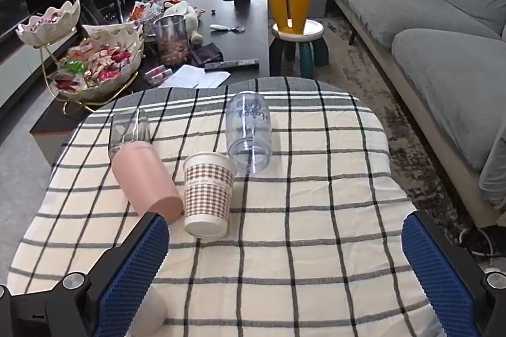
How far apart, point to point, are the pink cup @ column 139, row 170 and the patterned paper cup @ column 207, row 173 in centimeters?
9.4

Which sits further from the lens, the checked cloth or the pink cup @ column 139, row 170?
pink cup

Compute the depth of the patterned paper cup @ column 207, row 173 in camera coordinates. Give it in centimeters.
37.5

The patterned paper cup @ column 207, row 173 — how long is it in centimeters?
10.7

